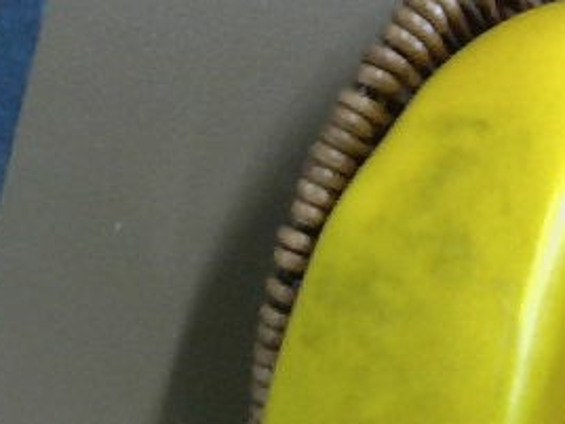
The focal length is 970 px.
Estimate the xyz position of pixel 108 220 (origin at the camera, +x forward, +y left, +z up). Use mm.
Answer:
(196, 35, -2)

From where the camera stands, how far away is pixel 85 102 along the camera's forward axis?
19.2 centimetres

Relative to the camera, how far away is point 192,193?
0.652 ft

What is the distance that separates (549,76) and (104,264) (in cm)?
9.9

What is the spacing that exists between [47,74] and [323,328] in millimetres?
88

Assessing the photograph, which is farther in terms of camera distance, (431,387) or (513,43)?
(513,43)

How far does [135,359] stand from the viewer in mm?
201

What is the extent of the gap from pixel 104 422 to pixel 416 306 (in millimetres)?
98

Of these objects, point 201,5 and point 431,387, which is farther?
point 201,5

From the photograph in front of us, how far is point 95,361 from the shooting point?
200 mm

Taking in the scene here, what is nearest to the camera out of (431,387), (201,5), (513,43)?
(431,387)

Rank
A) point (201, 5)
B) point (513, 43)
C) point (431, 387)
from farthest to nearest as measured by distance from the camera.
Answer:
point (201, 5)
point (513, 43)
point (431, 387)

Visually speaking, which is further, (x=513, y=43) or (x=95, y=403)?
(x=95, y=403)

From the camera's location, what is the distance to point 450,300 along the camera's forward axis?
12.5cm

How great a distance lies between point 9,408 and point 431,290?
107mm

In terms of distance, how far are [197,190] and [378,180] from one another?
0.221 ft

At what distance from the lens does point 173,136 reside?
0.644ft

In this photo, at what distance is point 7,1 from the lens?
0.613 feet

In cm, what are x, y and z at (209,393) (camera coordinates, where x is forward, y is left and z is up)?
(20.5, 1.5, -3.8)

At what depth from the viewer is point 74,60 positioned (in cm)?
19.1

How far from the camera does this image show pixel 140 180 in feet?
0.644

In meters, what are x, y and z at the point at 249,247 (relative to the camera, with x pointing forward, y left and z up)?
(0.202, 0.007, -0.007)

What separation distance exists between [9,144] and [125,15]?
34 mm
